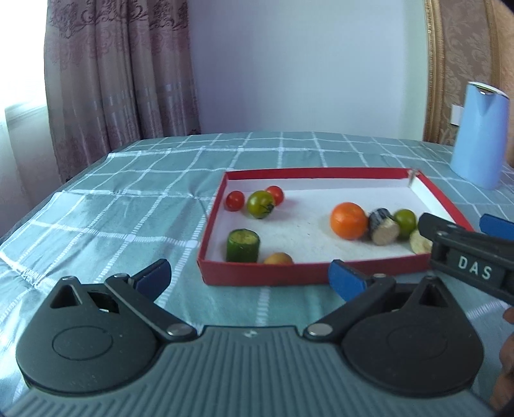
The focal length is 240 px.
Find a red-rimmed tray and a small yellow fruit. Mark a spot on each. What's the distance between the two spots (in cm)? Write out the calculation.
Red-rimmed tray: pixel (263, 274), depth ≈ 19.6 cm
Small yellow fruit: pixel (278, 258), depth ≈ 20.6 cm
Offset across the image ≈ 1.8 cm
Depth offset = 20.6 - 19.6 = 1.0 cm
Straight-line distance = √(offset across the image² + depth offset²) = √(1.8² + 1.0²) = 2.1 cm
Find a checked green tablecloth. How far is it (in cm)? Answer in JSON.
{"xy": [128, 205], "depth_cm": 34.8}
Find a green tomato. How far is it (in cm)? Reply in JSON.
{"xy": [261, 204], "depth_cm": 28.4}
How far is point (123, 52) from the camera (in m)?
0.753
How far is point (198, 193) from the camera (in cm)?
36.9
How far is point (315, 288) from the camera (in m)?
0.202
